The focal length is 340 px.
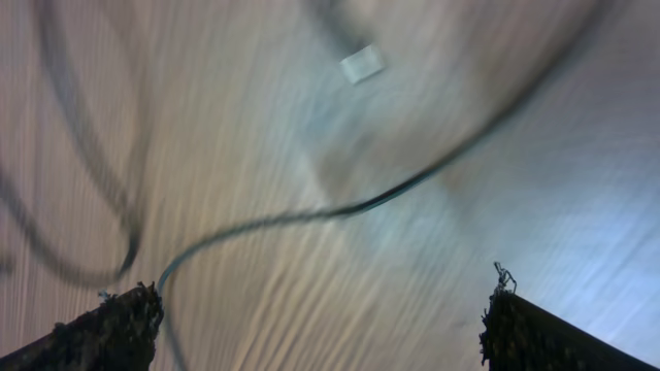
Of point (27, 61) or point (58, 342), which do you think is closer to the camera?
point (58, 342)

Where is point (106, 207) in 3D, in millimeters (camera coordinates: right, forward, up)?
(-165, 249, -18)

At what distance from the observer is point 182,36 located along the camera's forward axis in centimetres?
19.5

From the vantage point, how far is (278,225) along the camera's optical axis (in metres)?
0.211

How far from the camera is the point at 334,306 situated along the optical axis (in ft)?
0.707

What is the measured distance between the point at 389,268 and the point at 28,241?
12.11 inches

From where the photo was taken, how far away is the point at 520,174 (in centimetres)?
16.5

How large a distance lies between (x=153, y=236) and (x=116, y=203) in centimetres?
3.7

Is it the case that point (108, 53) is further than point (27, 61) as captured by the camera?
No

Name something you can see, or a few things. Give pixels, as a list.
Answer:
- blurred cable [360,206]

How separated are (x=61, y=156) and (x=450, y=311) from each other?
29.2 cm

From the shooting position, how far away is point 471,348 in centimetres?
19.7

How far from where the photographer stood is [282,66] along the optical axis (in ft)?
0.602

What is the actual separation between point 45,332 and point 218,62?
0.318m

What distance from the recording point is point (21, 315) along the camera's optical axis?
1.047ft

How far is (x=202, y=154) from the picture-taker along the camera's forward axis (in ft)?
0.699

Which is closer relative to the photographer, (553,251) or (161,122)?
(553,251)

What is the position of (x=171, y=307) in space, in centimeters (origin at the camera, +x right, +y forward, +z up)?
(-12.1, 25.8, -9.6)
